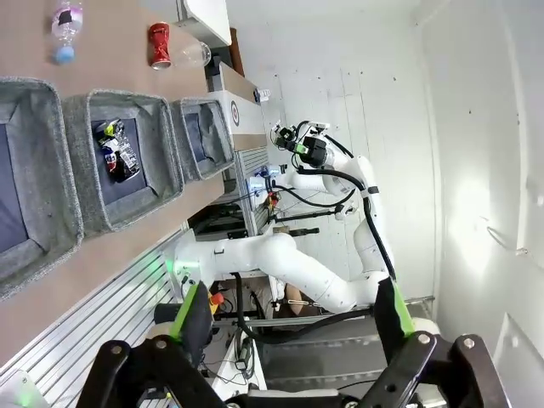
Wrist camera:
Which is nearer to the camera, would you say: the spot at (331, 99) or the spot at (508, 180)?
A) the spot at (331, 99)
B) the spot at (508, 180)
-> B
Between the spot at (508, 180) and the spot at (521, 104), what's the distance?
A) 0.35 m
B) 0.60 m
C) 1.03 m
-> B
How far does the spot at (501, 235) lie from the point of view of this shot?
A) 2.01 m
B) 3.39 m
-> A
